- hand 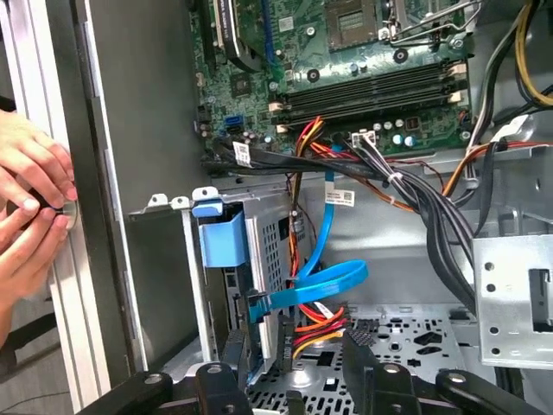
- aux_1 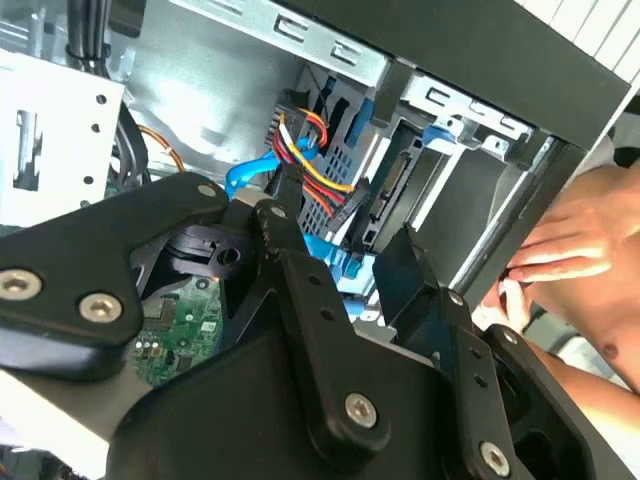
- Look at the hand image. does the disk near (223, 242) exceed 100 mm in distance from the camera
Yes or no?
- yes
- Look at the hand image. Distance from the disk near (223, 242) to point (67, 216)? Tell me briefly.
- Somewhere around 333 mm.
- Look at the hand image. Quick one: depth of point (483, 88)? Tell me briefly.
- 265 mm.
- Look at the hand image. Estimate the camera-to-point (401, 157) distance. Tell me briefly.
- That's 299 mm.
